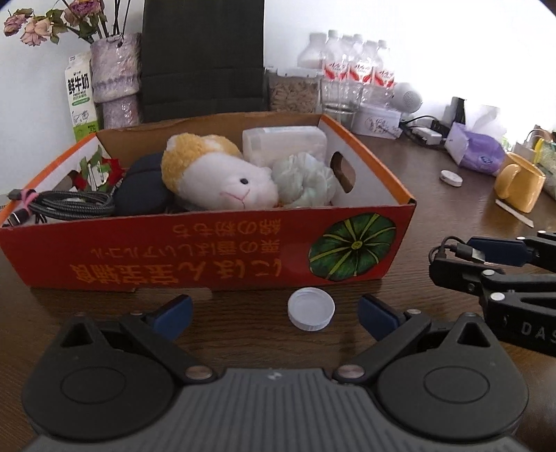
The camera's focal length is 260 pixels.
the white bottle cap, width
About 31 millimeters.
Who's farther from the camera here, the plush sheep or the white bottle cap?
The plush sheep.
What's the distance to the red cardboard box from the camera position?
About 149 millimeters.
